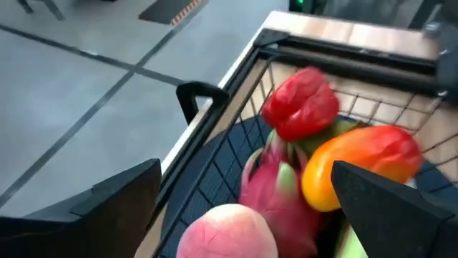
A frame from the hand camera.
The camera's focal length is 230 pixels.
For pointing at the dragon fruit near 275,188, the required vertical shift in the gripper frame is down.
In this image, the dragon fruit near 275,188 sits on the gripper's right.
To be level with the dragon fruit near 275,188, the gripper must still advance 8.3 cm.
